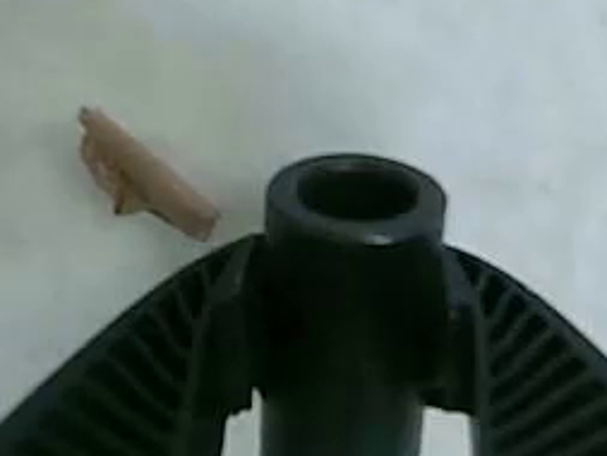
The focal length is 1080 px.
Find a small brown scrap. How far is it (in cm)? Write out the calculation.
Pixel: (147, 176)
Edge pixels: (79, 137), (204, 238)
Apparent span = sqrt((204 - 79)**2 + (238 - 137)**2) = 161 px
True span ~ 2.1 cm
Distance = focal length * true span / apparent span = 1080 * 2.1 / 161 = 14.1 cm
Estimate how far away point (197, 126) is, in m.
0.138
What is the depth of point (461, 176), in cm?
14.5
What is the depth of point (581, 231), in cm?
14.3
